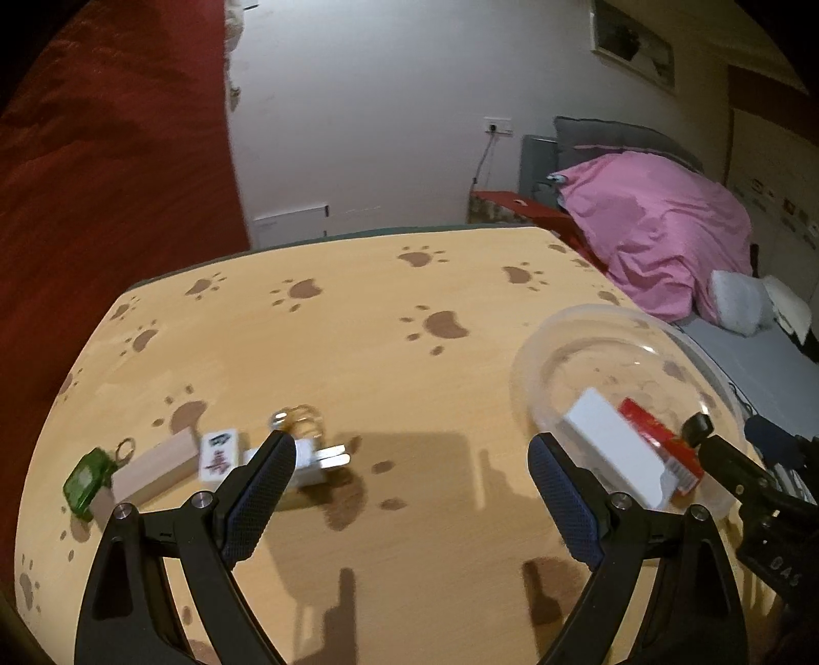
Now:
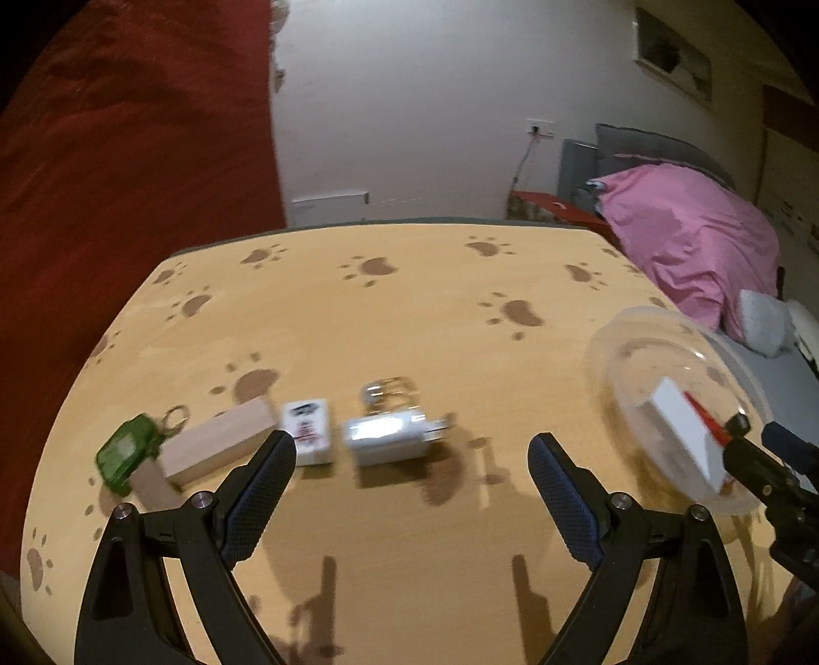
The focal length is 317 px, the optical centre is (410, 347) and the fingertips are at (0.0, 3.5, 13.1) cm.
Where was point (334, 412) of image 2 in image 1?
[248, 440]
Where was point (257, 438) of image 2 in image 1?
[185, 466]
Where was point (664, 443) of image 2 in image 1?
[587, 461]
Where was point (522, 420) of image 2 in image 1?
[431, 441]
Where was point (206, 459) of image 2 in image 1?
[147, 485]
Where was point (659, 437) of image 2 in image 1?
[581, 454]
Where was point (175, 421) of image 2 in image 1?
[125, 452]
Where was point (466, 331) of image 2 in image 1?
[382, 350]
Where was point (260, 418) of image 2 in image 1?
[188, 447]
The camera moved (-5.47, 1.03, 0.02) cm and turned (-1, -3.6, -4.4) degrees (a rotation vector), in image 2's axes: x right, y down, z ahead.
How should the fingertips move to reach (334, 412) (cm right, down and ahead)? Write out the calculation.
Same point in image 1: (248, 440)
Lens distortion: too large to triangulate
Estimated depth ≈ 20.8 cm
Right of the camera ≈ -5.2 cm
Down from the camera ≈ 4.4 cm
Offset = (right, down, depth) − fingertips = (-5.2, 4.4, 20.8) − (0.0, 3.5, 13.1) = (-5.2, 0.9, 7.7) cm
Between the fingers? no
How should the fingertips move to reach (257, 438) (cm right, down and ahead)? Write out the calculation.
Same point in image 1: (185, 466)
Lens distortion: too large to triangulate
Estimated depth ≈ 17.8 cm
Right of the camera ≈ -9.7 cm
Down from the camera ≈ 5.7 cm
Offset = (right, down, depth) − fingertips = (-9.7, 5.7, 17.8) − (0.0, 3.5, 13.1) = (-9.7, 2.2, 4.7) cm
Between the fingers? no
